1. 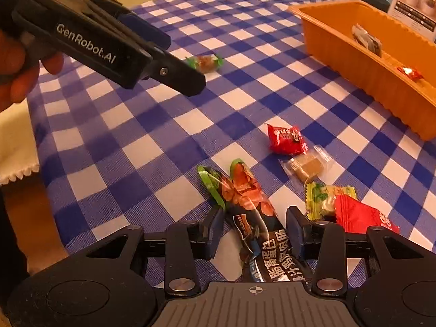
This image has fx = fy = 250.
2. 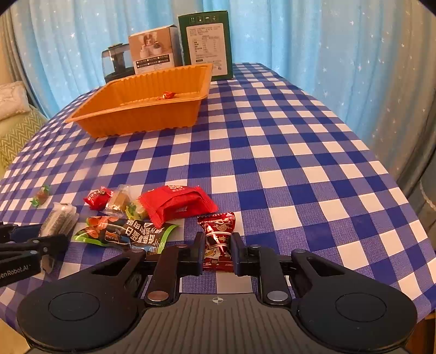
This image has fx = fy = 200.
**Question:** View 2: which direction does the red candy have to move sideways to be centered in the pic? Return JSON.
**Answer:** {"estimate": "right"}

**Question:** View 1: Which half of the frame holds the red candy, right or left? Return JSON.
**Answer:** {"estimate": "right"}

